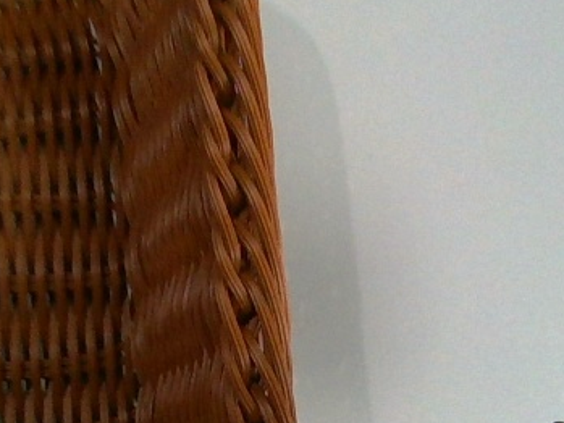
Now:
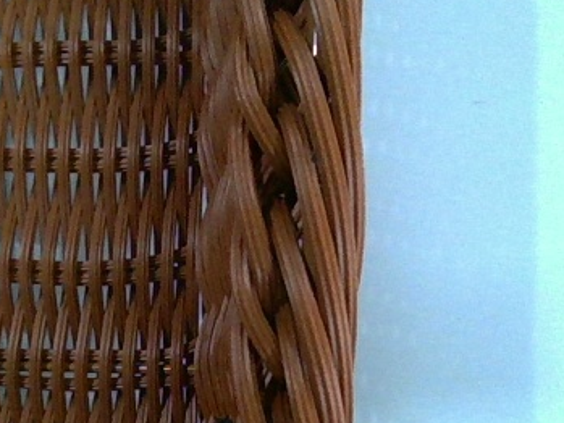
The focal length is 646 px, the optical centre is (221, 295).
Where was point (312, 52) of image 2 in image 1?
moved
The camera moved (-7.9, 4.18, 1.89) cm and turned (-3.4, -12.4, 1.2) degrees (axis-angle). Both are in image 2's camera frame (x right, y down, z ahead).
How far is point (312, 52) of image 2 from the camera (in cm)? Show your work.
Same point in image 1: it moved, so can't triangulate
Depth by eye ≈ 7.7 cm
